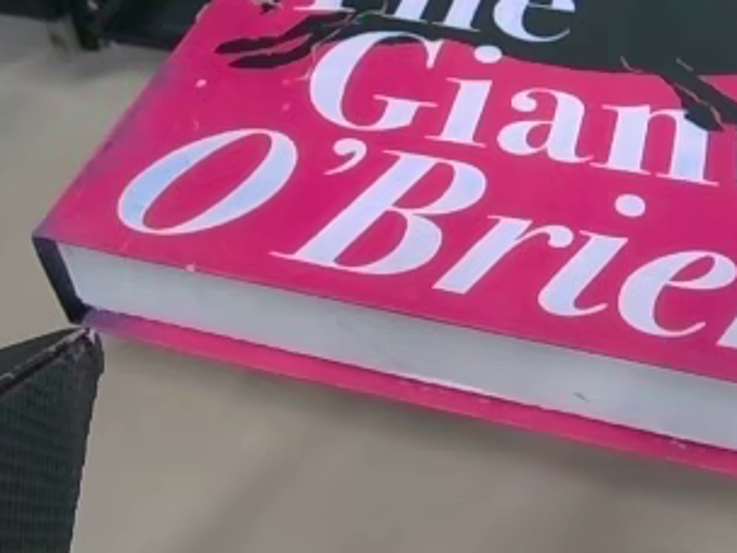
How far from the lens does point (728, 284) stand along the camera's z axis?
183mm

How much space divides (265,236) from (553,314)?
0.059 meters

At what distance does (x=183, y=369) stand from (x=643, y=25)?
0.142 metres

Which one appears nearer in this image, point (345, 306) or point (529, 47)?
point (345, 306)

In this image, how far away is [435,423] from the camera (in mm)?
225

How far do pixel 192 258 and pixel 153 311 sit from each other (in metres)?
0.021

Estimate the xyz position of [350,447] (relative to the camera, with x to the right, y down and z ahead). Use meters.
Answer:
(-0.004, 0.040, 0.221)

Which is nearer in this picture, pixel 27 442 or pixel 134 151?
pixel 27 442

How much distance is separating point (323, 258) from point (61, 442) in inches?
4.05

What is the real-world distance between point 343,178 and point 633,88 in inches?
2.87

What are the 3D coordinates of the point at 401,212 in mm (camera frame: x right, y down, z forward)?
(7, -13, 197)

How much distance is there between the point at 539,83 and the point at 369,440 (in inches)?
3.61

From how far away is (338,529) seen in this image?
0.209 meters

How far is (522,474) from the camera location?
0.709ft

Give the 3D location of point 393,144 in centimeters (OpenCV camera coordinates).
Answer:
(0.5, -2.9, 21.0)

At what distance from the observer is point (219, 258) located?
19.0cm

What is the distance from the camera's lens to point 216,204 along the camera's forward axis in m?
0.199

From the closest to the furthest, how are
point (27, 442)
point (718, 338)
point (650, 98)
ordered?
point (27, 442)
point (718, 338)
point (650, 98)

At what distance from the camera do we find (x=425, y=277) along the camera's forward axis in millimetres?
185

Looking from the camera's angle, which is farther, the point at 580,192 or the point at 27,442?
the point at 580,192

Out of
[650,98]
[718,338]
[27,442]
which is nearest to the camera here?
[27,442]

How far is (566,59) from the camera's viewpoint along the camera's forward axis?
0.748 feet

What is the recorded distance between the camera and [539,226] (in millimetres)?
193
